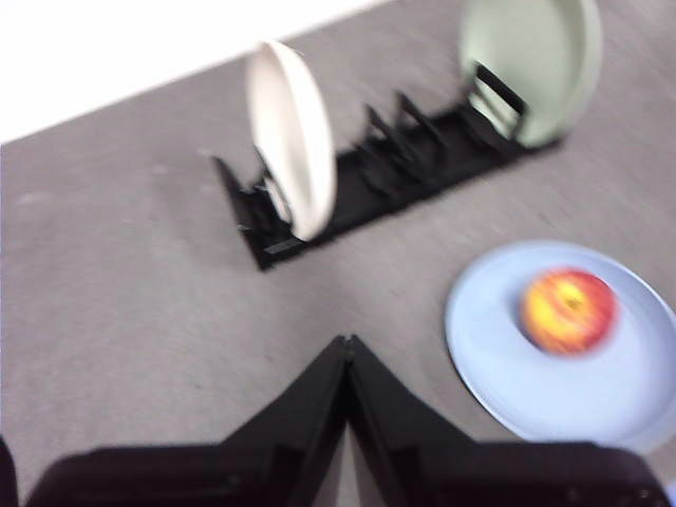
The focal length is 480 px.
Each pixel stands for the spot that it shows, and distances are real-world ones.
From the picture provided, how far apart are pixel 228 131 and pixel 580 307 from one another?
51.6 cm

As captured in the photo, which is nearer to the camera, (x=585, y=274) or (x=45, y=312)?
(x=585, y=274)

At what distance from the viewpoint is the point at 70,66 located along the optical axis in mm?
712

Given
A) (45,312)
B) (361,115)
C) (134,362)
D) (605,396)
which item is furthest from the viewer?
(361,115)

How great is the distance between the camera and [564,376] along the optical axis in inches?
16.82

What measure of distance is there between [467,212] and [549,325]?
0.579 feet

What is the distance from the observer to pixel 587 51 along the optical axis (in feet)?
1.51

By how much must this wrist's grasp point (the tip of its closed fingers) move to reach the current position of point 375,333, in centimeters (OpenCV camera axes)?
(2.9, 4.9, 35.6)

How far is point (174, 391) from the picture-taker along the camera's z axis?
473 mm

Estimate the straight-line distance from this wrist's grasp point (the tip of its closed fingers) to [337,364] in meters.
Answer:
0.01

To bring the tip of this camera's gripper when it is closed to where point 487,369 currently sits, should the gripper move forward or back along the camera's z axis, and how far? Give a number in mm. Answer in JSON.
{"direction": "forward", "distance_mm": 316}

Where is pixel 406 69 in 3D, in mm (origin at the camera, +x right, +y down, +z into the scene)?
(91, -278, 722)

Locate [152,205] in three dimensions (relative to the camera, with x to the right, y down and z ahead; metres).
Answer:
(-0.252, -0.064, 0.628)

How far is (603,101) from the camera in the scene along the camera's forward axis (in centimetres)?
62.1

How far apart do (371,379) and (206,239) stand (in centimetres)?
51.4

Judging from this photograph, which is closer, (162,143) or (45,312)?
(45,312)

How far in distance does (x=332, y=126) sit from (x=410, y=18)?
10.86 inches

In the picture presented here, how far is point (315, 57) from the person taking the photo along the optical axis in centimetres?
76.9

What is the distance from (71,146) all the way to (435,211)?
555mm

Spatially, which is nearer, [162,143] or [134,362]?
[134,362]

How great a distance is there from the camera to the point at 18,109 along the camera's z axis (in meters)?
0.72

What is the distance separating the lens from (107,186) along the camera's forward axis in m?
0.66

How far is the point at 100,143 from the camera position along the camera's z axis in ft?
2.36

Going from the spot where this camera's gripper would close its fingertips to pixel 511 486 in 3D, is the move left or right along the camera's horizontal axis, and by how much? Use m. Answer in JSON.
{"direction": "right", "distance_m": 0.017}

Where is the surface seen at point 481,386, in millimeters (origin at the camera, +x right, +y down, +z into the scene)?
(121, 118, 429)

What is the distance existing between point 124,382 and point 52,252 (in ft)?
0.75

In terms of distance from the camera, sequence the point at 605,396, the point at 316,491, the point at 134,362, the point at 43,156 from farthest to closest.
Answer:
1. the point at 43,156
2. the point at 134,362
3. the point at 605,396
4. the point at 316,491
